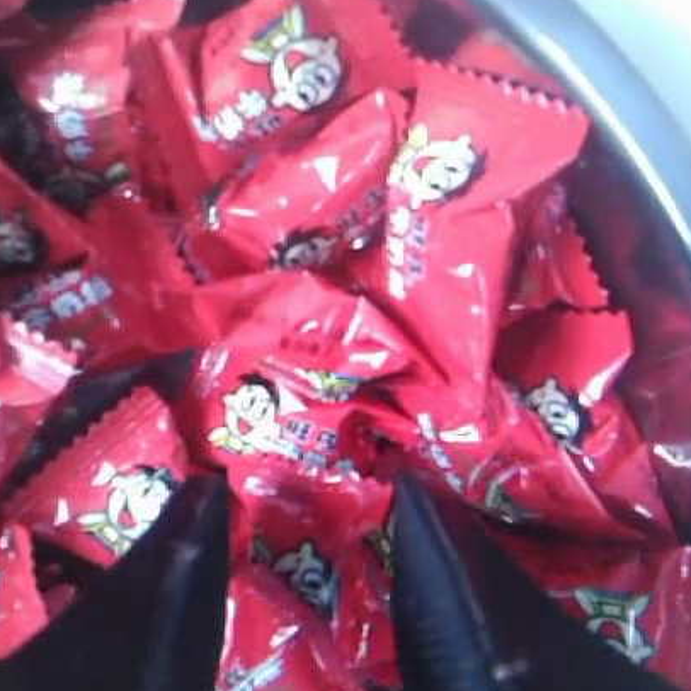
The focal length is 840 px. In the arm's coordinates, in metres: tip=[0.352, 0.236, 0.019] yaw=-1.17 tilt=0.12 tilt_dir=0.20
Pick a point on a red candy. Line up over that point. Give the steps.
Red candy: at (101, 494)
Going straight down, the gripper lands at: (311, 474)
Error right in the picture ≈ -0.034 m
Error up in the picture ≈ -0.002 m
Picture right, in the arm's axes = (cos(yaw), sin(yaw)) = (cos(-1.17), sin(-1.17)) = (0.390, -0.921)
Picture up, in the arm's axes = (-sin(yaw), cos(yaw)) = (0.921, 0.390)
Move = error right * picture right + error up * picture up = -0.034 * (0.390, -0.921) + (-0.002) * (0.921, 0.390) = (-0.015, 0.031) m
Goal = tip + move = (0.352, 0.236) + (-0.015, 0.031) = (0.337, 0.267) m
Length of the move = sqrt((-0.015)^2 + 0.031^2) = 0.034 m
Lined up to begin with (within 0.02 m)? 0.034 >= 0.02, so no
